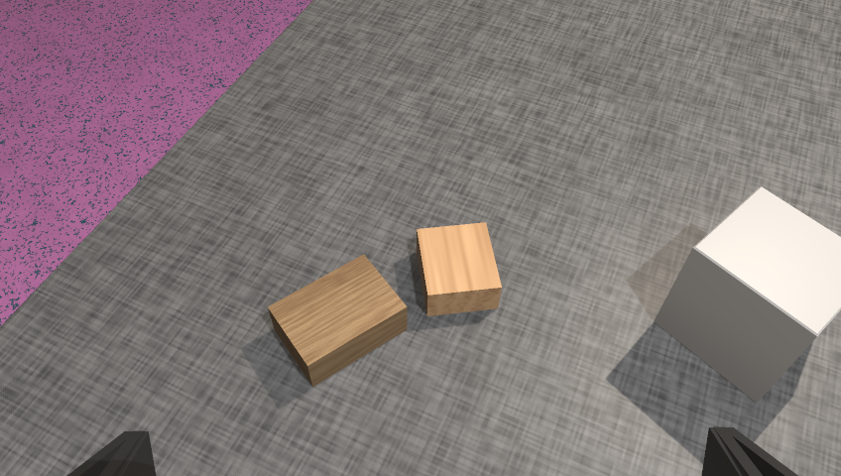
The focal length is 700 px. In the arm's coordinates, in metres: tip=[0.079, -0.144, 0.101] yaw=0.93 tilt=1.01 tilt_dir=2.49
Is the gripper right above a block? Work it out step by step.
Block: at (338, 318)
Spot straight below the gripper: below the picture
Offset right in the picture: about -0.037 m
Offset up in the picture: about 0.126 m
Picture right, in the arm's axes = (cos(yaw), sin(yaw)) = (cos(0.93), sin(0.93)) = (0.598, 0.802)
Picture up, in the arm's axes = (-sin(yaw), cos(yaw)) = (-0.802, 0.598)
Move = offset right * picture right + offset up * picture up = -0.037 * (0.598, 0.802) + 0.126 * (-0.802, 0.598) = (-0.123, 0.046) m
Goal = tip + move = (0.079, -0.144) + (-0.123, 0.046) = (-0.044, -0.098) m
Distance to move = sqrt((-0.123)^2 + 0.046^2) = 0.131 m
Lined up (within 0.02 m)? 0.131 >= 0.02, so no
